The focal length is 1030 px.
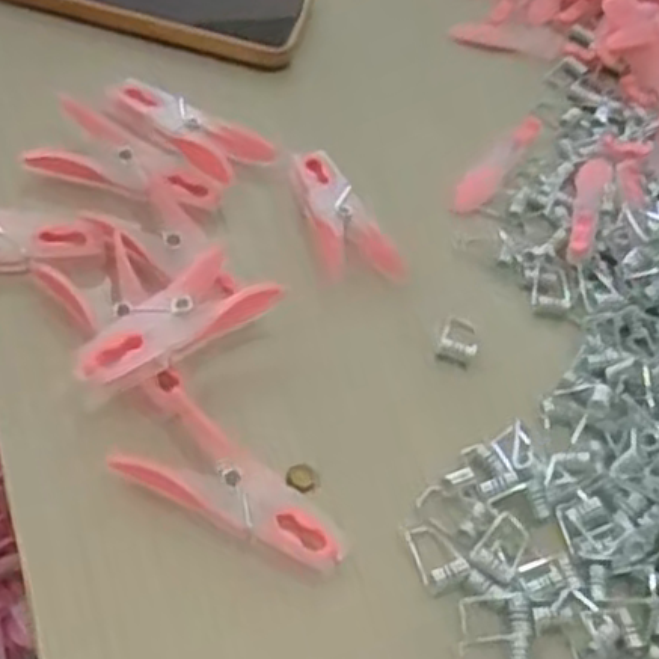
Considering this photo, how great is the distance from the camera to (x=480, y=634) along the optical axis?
326mm

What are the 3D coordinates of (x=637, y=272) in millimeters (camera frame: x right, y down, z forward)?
(126, -23, 420)

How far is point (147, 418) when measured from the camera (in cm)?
35.7

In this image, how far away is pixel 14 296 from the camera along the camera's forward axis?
14.96 inches

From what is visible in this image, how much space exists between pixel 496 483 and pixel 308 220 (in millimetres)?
136

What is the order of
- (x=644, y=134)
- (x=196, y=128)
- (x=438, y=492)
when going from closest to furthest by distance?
(x=438, y=492)
(x=196, y=128)
(x=644, y=134)

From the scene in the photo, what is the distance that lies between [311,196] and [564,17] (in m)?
0.23

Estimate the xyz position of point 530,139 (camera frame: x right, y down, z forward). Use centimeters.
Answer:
(9.5, -9.0, 48.4)

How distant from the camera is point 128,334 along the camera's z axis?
13.81 inches

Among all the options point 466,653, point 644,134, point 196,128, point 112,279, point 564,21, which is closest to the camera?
point 466,653

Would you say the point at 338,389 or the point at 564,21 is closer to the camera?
the point at 338,389

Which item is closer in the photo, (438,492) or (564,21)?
(438,492)

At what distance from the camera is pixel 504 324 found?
1.359 ft

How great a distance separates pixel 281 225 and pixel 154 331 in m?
0.10

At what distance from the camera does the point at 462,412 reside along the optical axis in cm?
38.1

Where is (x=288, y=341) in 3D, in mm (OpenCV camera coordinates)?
(-15, 5, 392)

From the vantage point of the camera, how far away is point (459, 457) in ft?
1.20

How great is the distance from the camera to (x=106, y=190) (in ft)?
1.37

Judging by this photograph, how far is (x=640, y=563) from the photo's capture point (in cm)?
34.4

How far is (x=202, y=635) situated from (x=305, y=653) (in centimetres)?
3.2

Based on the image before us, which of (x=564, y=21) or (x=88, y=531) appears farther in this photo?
(x=564, y=21)

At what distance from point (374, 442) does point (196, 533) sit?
73 millimetres

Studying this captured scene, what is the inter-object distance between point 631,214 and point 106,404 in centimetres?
23.2
